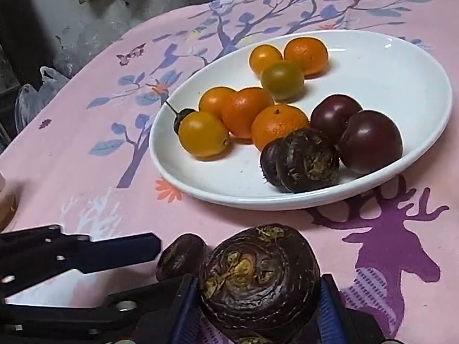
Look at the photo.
If this picture were rotated 180 degrees, would the dark wrinkled fruit at (258,279) end up to the left or right of the dark purple round fruit at (370,142)?
right
A scan reads the image's pixels row by row starting from the bottom. Which does it reach first, the dark purple round fruit at (370,142) or the dark wrinkled fruit at (258,279)?
the dark wrinkled fruit
The white plate at (392,77) should sit in the middle of the final image. Trimming is not allowed, only adding canvas: which side, right or left?
right
If a vertical line is drawn on the image halfway between the dark purple round fruit at (370,142) and the dark wrinkled fruit at (258,279), is the dark purple round fruit at (370,142) to its left or right?
right
For which would a laser rangefinder at the camera measure a longer light flight time: the dark purple round fruit at (370,142) or the dark wrinkled fruit at (258,279)?
the dark purple round fruit
If the camera may only move in a straight line, which of the dark purple round fruit at (370,142) or the dark wrinkled fruit at (258,279) is the longer trip to bump?
the dark purple round fruit
